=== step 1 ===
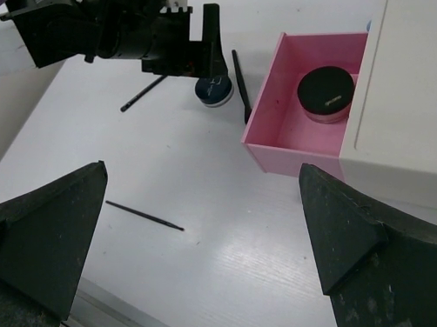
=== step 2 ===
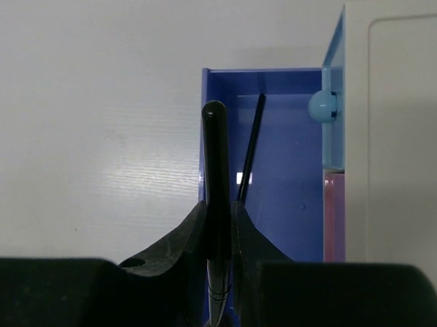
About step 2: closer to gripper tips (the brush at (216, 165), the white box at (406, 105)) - the brush
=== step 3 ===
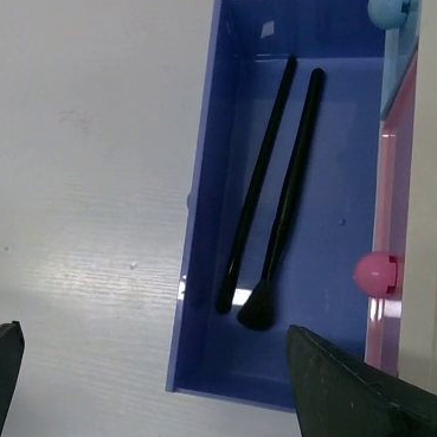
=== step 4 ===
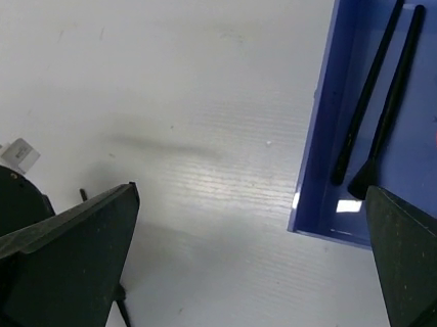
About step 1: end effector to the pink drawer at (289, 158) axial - 11 centimeters
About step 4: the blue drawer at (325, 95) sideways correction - right by 5 centimeters
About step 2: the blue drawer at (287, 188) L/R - right
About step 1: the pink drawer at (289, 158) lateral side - right
